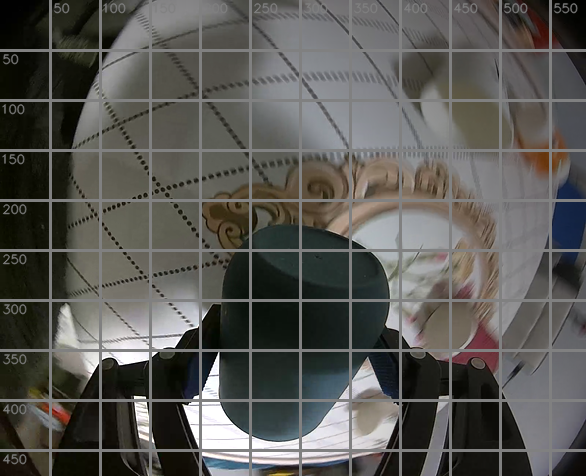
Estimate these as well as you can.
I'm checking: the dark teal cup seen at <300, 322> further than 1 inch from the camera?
Yes.
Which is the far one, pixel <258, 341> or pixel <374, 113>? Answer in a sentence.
Pixel <374, 113> lies farther out.
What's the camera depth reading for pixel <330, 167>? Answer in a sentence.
That's 5.0 inches.
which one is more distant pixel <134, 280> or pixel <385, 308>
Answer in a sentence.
It's pixel <134, 280>.
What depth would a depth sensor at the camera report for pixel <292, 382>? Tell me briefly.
Somewhere near 2.9 inches.
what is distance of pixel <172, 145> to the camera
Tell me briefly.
About 4.3 inches.
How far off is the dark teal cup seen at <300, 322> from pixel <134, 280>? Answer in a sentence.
I get 5.2 inches.
